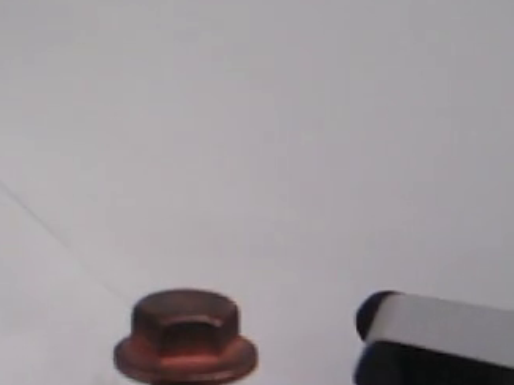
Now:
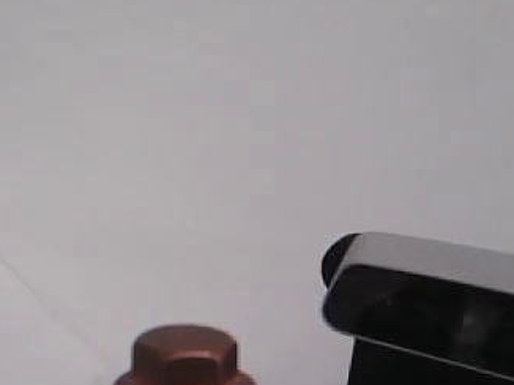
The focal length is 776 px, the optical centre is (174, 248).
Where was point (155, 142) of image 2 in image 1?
[196, 92]
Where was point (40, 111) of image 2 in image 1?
[74, 65]
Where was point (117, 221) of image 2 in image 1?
[159, 178]
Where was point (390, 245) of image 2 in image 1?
moved
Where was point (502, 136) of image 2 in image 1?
out of view
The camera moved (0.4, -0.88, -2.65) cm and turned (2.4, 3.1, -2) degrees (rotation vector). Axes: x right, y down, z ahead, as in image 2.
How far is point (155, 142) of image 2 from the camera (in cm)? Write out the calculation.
In image 1: (196, 92)
Lens distortion: small
Without the rotation = (196, 92) rotated by (-2.4, -3.1, 2) degrees = (159, 126)
Parallax in y = 126 - 142 = -16 px
Pixels from centre = 126 - 248 = -122 px
Depth = (focal length × move down - pixels from centre × move ahead) / parallax = (776 × (-0.88) - (-122) × (-2.65)) / (-16) = (-682.88 - 323.3) / (-16) = -1006.18 / (-16) = 62.9 cm
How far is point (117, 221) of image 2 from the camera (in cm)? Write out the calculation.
In image 1: (159, 178)
Lens distortion: small
Without the rotation = (159, 178) rotated by (-2.4, -3.1, 2) degrees = (119, 209)
Parallax in y = 209 - 221 = -12 px
Pixels from centre = 209 - 248 = -39 px
Depth = (focal length × move down - pixels from centre × move ahead) / parallax = (776 × (-0.88) - (-39) × (-2.65)) / (-12) = (-682.88 - 103.35) / (-12) = -786.23 / (-12) = 65.5 cm
